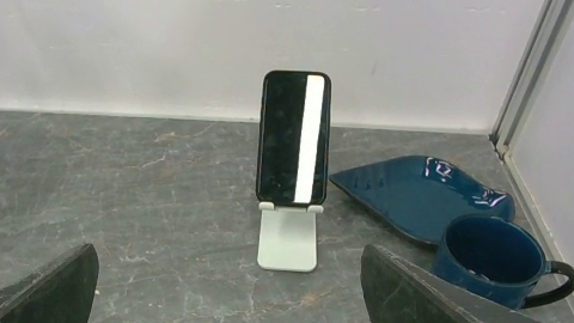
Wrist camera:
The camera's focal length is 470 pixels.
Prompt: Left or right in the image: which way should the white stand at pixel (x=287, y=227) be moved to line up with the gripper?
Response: Left.

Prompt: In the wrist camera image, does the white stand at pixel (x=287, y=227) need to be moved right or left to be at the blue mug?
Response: Right.

